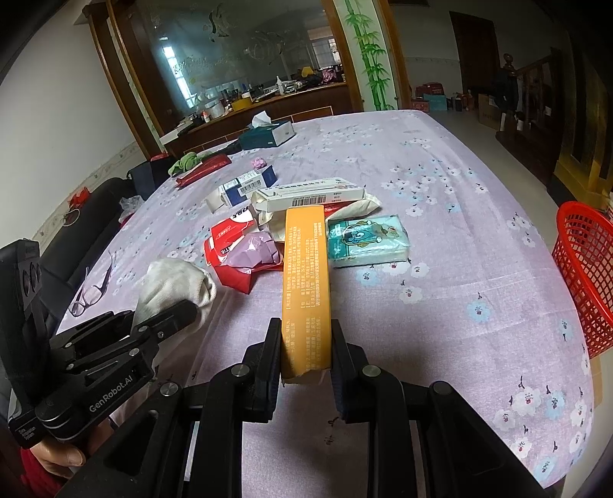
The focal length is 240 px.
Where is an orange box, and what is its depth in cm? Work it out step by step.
Location: (305, 327)
Edge pixels: (282, 292), (329, 292)
Span in the image = 329 - 282 = 47 px
Real span ≈ 2.3 cm
Depth = focal length × real span / span in the image = 240 × 2.3 / 47 = 11.7 cm
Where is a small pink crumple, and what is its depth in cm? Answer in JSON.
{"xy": [258, 163], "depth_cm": 47.2}
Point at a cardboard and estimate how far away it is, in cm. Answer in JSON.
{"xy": [326, 190], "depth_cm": 23.6}
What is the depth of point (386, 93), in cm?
95.2
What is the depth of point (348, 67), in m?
0.80
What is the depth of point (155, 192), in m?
0.65
